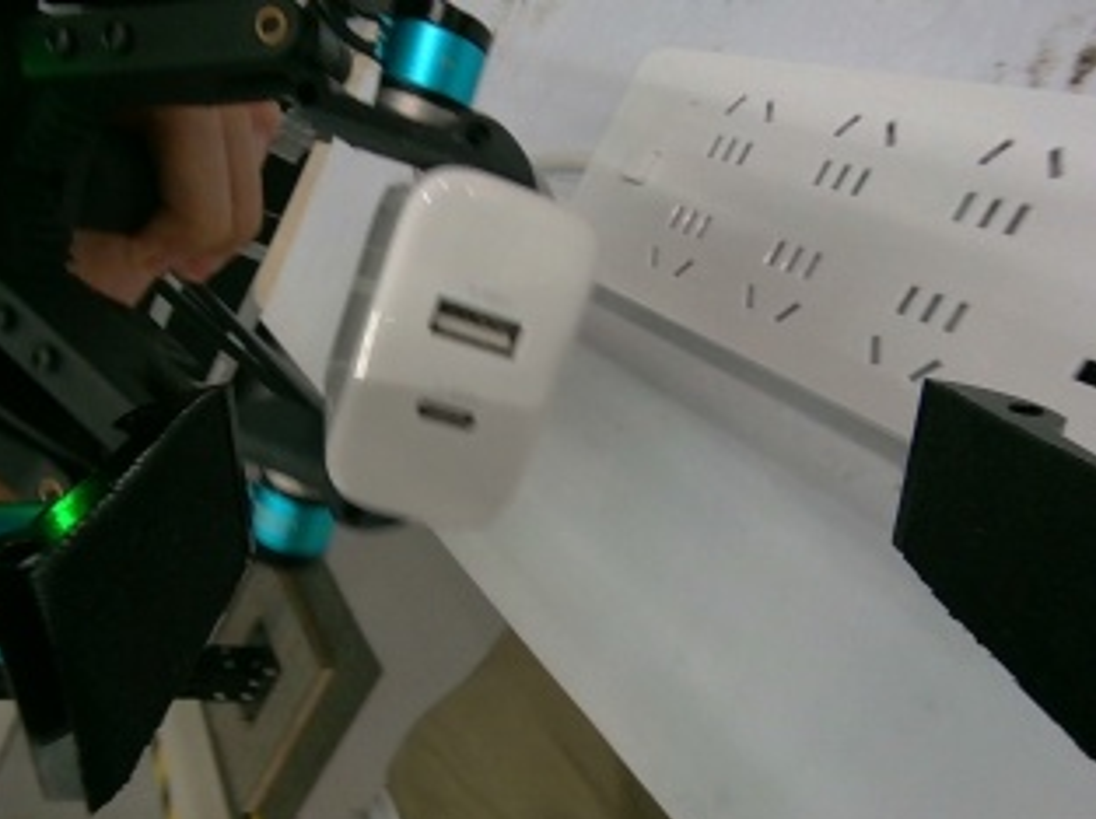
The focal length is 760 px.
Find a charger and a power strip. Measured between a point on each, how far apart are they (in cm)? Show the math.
Charger: at (456, 351), depth ≈ 10.2 cm
Power strip: at (964, 211), depth ≈ 18.3 cm
Gap in the image plane ≈ 12.6 cm
Depth gap = 18.3 - 10.2 = 8.1 cm
Total distance = sqrt(gap in the image plane^2 + depth gap^2) = sqrt(12.6^2 + 8.1^2) = 15.0 cm
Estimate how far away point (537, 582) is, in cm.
29.5
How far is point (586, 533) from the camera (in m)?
0.283
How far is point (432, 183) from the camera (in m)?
0.097
